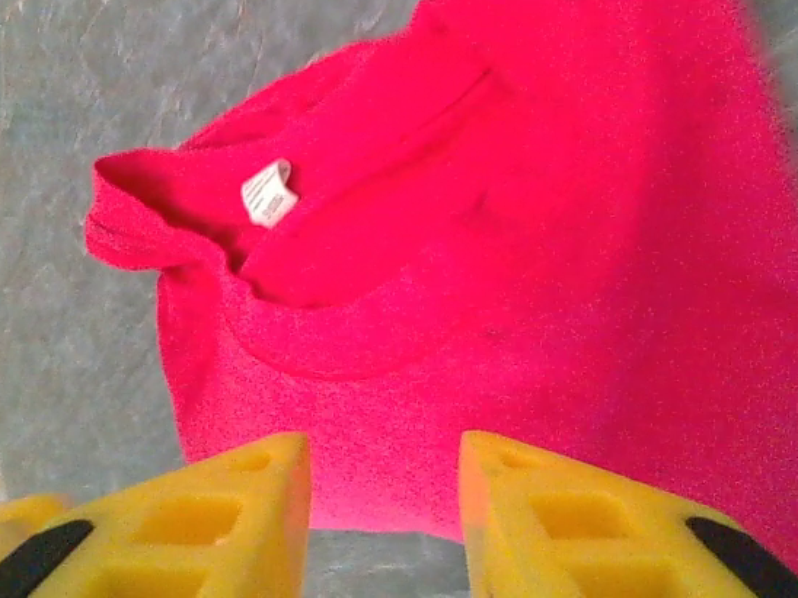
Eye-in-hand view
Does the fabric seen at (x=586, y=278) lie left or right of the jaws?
right
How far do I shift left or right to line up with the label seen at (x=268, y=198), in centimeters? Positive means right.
-4.0
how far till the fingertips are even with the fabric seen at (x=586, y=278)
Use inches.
2.4
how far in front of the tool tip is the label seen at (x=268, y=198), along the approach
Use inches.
4.5
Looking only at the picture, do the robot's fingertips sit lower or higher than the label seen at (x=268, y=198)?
lower
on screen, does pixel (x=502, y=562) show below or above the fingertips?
below
